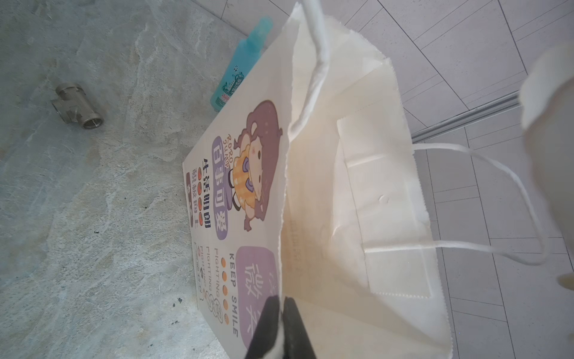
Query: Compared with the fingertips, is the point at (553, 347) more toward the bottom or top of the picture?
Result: Bottom
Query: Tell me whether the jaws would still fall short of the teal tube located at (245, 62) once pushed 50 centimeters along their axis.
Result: No
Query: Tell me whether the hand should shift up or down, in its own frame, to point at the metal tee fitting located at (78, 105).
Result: up
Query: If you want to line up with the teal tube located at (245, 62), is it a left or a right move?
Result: left
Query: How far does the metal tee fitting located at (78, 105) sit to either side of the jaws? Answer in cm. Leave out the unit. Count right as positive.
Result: -24.1
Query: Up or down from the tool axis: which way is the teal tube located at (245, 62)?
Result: up
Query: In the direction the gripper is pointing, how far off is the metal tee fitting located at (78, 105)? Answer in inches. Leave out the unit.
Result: 8.0
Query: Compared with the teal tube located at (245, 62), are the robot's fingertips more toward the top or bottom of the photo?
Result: Bottom
